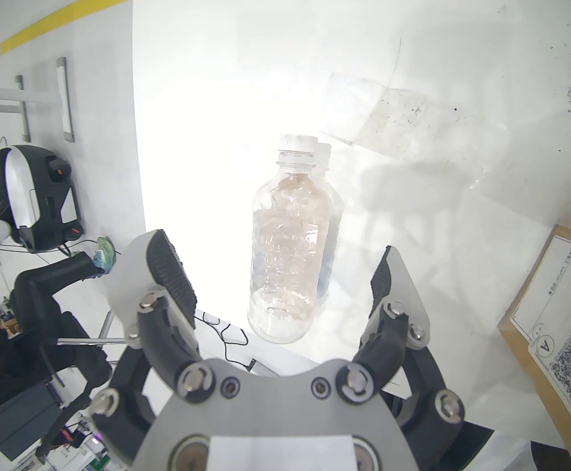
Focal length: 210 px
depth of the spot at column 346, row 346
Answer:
24.1 centimeters from the camera.
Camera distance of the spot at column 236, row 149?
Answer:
Approximately 21.7 centimeters.
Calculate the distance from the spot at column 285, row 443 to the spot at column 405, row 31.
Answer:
I'd say 23.1 centimeters.
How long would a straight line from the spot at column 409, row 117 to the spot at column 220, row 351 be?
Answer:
Looks like 153.8 centimeters.
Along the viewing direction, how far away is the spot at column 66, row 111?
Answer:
About 120.0 centimeters.
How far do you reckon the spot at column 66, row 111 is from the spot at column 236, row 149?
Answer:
Roughly 174.5 centimeters.
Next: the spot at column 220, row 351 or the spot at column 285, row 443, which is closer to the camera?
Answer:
The spot at column 285, row 443, it seems.
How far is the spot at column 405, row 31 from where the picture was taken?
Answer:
Maybe 13.9 centimeters.
